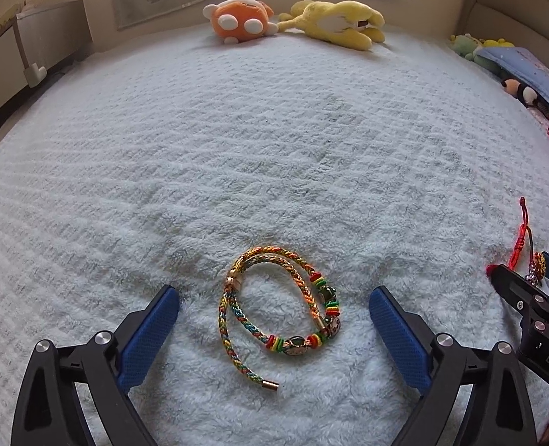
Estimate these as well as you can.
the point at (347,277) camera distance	0.11 metres.
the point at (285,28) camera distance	0.40 metres.
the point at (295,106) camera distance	0.20 metres.
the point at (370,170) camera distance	0.16 metres.
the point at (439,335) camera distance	0.06 metres.
